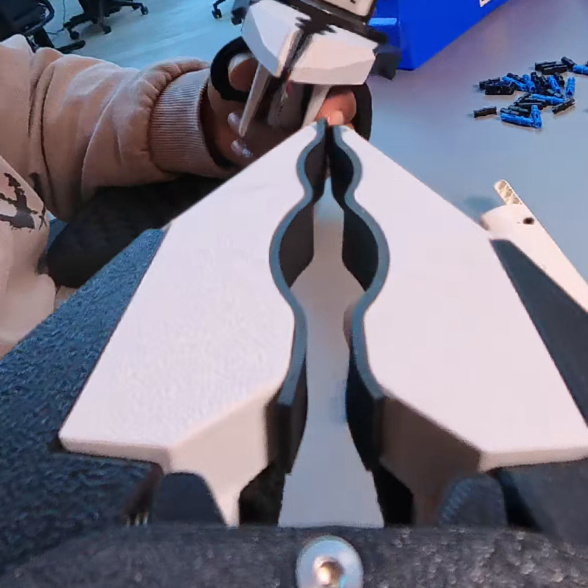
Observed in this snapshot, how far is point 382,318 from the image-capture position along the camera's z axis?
0.267 feet

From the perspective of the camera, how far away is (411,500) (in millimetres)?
207

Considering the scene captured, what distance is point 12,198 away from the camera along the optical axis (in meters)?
0.380

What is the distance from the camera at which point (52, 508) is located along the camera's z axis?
6.6cm

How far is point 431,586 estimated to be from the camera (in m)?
0.054

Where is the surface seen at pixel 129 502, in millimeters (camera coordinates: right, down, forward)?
(-17, 20, 66)

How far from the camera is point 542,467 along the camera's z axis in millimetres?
66

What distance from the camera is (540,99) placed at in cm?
36.0

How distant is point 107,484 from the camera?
0.067 metres

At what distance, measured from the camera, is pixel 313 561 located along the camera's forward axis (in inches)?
2.27
